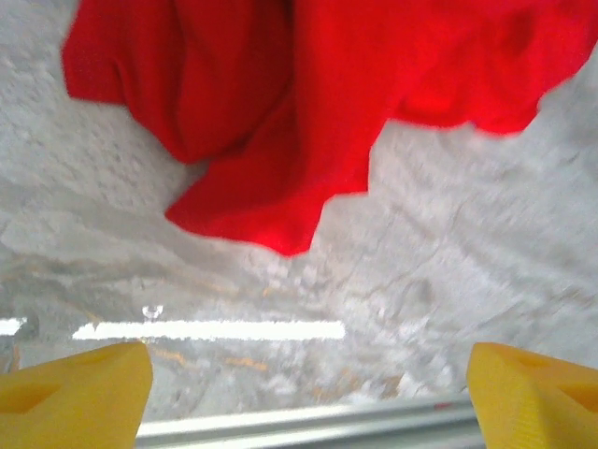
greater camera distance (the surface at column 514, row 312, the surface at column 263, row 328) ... the surface at column 514, row 312
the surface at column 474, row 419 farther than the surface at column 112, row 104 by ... 12.9 cm
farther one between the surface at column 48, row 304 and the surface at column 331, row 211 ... the surface at column 331, row 211
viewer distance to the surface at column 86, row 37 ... 14.2 cm
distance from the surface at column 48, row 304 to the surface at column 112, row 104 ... 9.2 cm
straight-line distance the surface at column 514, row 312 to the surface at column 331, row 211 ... 19.6 cm
